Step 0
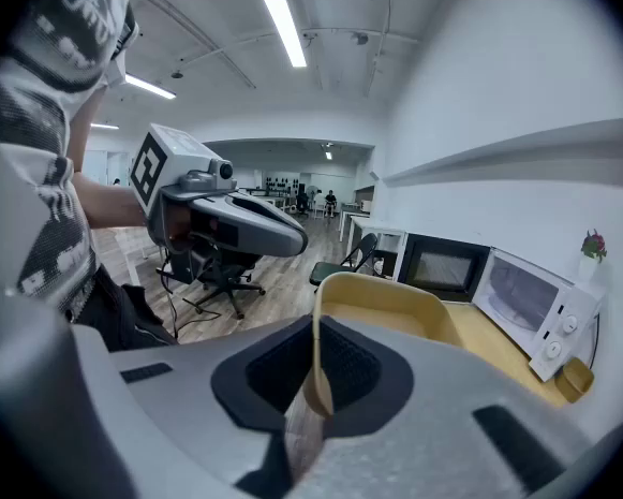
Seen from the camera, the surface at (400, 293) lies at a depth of 0.5 ft.
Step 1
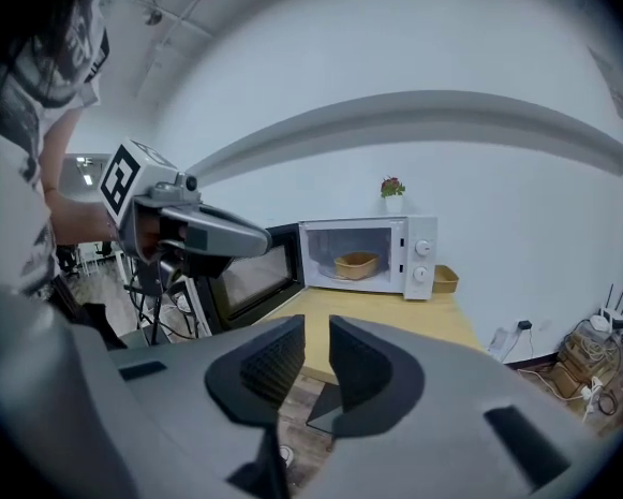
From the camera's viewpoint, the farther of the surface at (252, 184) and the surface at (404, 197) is the surface at (252, 184).
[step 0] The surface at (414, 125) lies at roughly 4.7 ft from the camera.
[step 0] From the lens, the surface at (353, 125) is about 8.9 ft away.
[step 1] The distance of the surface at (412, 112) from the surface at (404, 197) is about 1.4 ft.
